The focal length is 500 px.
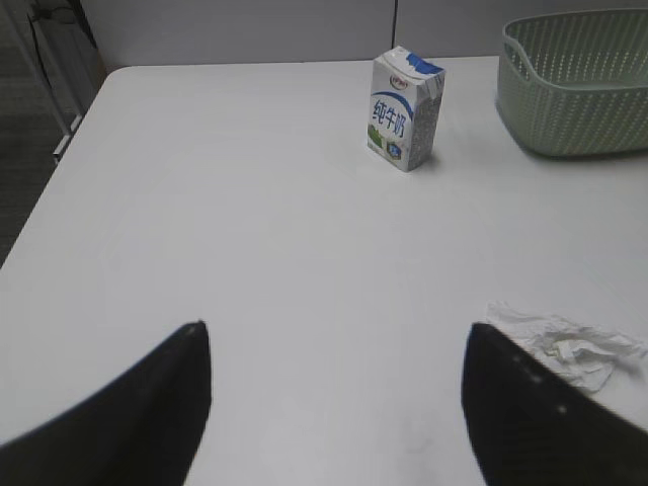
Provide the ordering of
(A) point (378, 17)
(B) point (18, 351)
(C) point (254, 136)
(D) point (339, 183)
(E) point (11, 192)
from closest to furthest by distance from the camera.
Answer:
1. (B) point (18, 351)
2. (D) point (339, 183)
3. (C) point (254, 136)
4. (A) point (378, 17)
5. (E) point (11, 192)

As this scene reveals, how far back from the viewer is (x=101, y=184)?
516 millimetres

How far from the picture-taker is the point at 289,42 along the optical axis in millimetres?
656

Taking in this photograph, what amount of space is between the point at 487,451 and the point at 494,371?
0.062ft

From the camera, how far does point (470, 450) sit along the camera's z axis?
0.33m

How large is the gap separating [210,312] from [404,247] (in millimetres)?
179

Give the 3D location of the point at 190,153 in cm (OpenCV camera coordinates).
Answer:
(-15.0, -8.3, 54.9)

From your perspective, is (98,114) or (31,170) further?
(31,170)

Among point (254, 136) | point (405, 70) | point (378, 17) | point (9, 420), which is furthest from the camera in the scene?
point (378, 17)

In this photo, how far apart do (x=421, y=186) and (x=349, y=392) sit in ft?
0.76

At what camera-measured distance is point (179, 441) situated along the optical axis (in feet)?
0.33

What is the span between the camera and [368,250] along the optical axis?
0.45 meters

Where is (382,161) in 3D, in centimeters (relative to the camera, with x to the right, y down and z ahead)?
(6.0, -7.2, 53.4)

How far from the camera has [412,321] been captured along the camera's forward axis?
39.8 centimetres

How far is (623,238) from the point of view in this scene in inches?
17.83

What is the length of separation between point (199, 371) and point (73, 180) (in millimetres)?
482

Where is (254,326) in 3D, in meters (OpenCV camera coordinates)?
(-0.058, 0.078, 0.398)

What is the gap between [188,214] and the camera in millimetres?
485

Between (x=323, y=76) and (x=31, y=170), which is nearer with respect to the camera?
(x=323, y=76)

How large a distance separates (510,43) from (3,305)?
541mm

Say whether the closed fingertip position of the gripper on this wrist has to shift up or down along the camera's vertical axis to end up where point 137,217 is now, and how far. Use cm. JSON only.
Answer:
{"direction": "up", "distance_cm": 4.4}

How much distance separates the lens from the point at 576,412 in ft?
0.26

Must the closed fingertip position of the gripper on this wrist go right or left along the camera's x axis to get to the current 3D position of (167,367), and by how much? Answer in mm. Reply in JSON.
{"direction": "left", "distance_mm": 32}

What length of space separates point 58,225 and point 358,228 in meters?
0.29

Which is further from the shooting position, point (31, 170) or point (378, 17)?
point (31, 170)

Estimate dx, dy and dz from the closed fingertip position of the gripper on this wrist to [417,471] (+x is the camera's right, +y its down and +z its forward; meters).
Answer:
(0.056, 0.124, 0.202)

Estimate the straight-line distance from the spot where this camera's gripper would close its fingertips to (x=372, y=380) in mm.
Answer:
259
